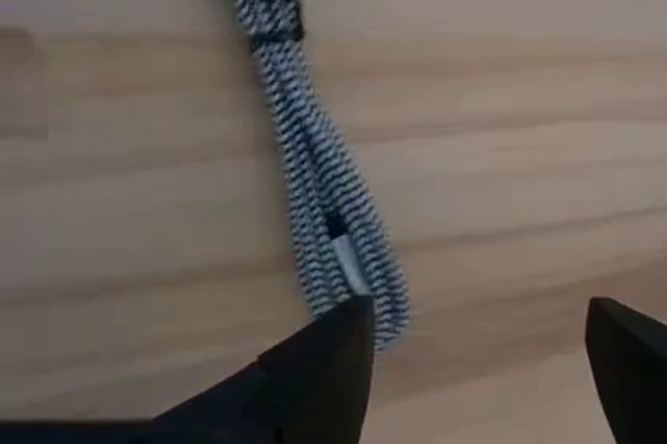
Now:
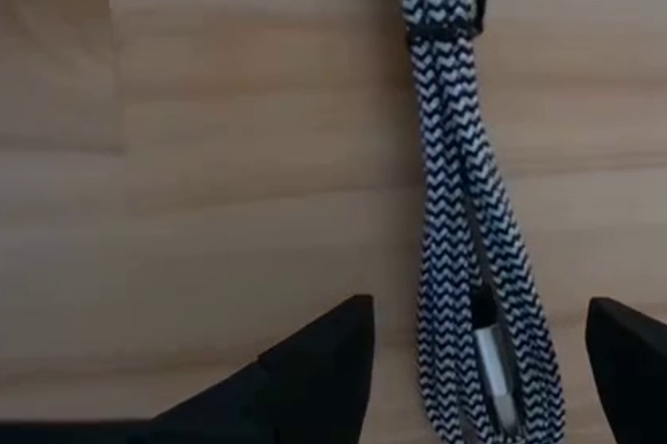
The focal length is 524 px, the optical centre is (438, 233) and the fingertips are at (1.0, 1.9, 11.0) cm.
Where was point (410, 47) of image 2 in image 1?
[252, 52]
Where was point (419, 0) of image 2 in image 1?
[253, 18]
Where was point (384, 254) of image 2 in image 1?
[258, 201]
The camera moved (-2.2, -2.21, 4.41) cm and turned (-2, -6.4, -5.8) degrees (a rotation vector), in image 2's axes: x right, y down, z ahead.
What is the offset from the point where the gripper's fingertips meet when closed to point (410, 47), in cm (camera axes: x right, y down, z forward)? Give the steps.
In image 1: (252, 52)
Lens distortion: small
Corrected for the turn = (252, 52) rotated by (2, 6.4, 5.8) degrees = (333, 22)
Parallax in x = 333 - 410 = -77 px
Pixels from centre = 333 - 438 = -105 px
Depth = (focal length · move right - pixels from centre · move ahead) / parallax = (524 · (-2.2) - (-105) · 4.41) / (-77) = (-1152.8 - (-463.05)) / (-77) = -689.75 / (-77) = 9.0 cm
Right of the camera = (x - centre x) · depth / focal length = (410 - 438) · 9.0 / 524 = -0.5 cm
Down from the camera = (y - centre y) · depth / focal length = (47 - 233) · 9.0 / 524 = -3.2 cm
From the fingertips = (right, down, depth) - fingertips = (-0.5, -3.2, 9.0) - (1.0, 1.9, 11.0) = (-1.5, -5.1, -2.0) cm
Between the fingers? no
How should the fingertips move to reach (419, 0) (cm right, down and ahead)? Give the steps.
In image 1: (253, 18)
Lens distortion: small
Corrected for the turn = (253, 18) rotated by (2, 6.4, 5.8) degrees = (337, -11)
Parallax in x = 337 - 419 = -82 px
Pixels from centre = 337 - 438 = -101 px
Depth = (focal length · move right - pixels from centre · move ahead) / parallax = (524 · (-2.2) - (-101) · 4.41) / (-82) = (-1152.8 - (-445.41)) / (-82) = -707.39 / (-82) = 8.6 cm
Right of the camera = (x - centre x) · depth / focal length = (419 - 438) · 8.6 / 524 = -0.3 cm
Down from the camera = (y - centre y) · depth / focal length = (0 - 233) · 8.6 / 524 = -3.8 cm
From the fingertips = (right, down, depth) - fingertips = (-0.3, -3.8, 8.6) - (1.0, 1.9, 11.0) = (-1.3, -5.7, -2.4) cm
Between the fingers? no
